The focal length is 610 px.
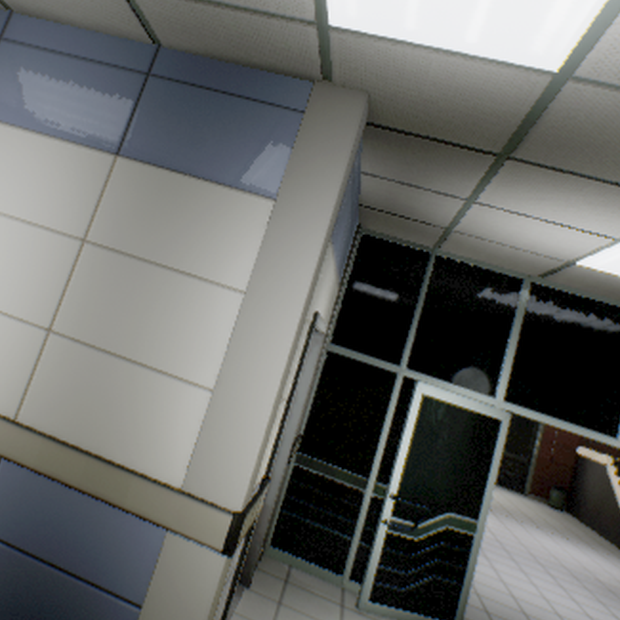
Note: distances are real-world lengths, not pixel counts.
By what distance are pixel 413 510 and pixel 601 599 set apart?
5.20m

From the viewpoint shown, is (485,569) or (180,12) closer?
(180,12)

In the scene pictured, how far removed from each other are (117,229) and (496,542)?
31.3 ft

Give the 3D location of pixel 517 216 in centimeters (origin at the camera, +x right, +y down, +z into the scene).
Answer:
(146, -70, 449)

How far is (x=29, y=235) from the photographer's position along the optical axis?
3174mm

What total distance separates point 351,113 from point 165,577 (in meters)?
2.39

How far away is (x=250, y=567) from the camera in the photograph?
17.5 feet

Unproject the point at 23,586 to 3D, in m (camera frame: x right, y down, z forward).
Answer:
(-1.38, 1.28, 3.05)

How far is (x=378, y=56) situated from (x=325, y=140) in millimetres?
551

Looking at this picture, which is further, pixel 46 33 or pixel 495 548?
pixel 495 548

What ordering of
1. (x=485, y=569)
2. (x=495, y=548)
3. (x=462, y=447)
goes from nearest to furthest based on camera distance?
(x=462, y=447), (x=485, y=569), (x=495, y=548)

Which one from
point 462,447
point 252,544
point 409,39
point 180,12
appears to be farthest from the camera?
point 462,447

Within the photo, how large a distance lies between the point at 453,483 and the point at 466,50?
14.8 ft

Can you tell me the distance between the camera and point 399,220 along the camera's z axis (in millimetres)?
5630

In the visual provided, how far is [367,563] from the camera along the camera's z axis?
230 inches

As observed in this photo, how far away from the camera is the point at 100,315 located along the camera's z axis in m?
3.12

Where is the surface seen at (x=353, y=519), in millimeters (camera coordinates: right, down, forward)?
(365, 1895, 6274)

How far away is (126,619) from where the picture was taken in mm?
3009

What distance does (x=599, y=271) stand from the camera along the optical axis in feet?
17.6

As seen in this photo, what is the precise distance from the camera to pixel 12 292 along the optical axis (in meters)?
3.16

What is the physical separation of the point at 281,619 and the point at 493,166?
3.65 meters

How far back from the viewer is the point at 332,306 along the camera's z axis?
20.1 ft
